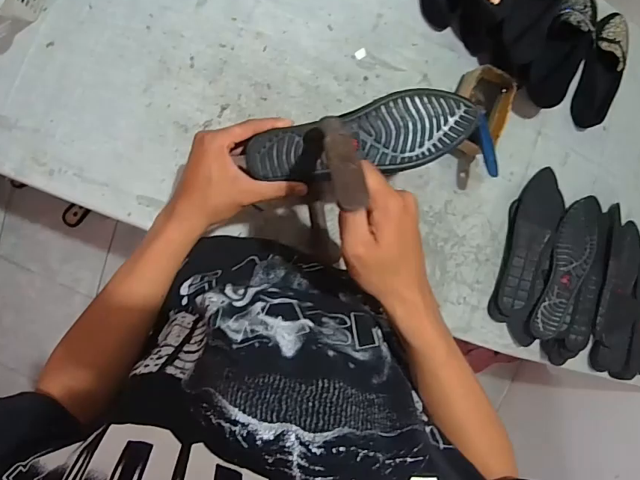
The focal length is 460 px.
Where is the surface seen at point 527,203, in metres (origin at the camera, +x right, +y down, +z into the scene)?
(0.332, -0.056, 0.683)

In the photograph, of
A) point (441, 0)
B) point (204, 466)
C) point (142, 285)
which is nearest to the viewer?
point (204, 466)

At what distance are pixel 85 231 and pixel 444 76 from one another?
1171 mm

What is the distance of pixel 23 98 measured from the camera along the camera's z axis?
567 mm

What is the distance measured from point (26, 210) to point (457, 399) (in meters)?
1.448

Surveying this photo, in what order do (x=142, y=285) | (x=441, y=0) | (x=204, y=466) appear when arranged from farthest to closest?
1. (x=441, y=0)
2. (x=142, y=285)
3. (x=204, y=466)

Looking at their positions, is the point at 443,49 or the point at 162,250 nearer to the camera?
the point at 162,250

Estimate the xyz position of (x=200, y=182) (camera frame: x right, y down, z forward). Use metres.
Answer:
(-0.118, -0.055, 0.440)

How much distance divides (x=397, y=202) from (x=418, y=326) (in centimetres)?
11.0

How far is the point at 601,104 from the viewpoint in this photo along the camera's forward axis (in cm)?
68.0

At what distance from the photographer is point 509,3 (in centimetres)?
56.3

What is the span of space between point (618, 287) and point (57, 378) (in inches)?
34.03

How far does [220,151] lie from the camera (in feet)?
1.450

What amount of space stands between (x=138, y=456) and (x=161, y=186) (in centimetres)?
46.8

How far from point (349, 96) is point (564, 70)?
35.8cm

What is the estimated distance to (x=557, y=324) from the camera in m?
0.676

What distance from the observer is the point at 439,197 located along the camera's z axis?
681 mm

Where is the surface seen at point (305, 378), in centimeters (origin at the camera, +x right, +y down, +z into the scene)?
(-1.0, 9.7, 31.5)

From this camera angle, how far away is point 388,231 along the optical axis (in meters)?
0.370

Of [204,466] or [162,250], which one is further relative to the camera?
[162,250]

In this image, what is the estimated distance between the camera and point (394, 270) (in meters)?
0.377

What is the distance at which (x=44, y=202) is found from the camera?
1311 mm
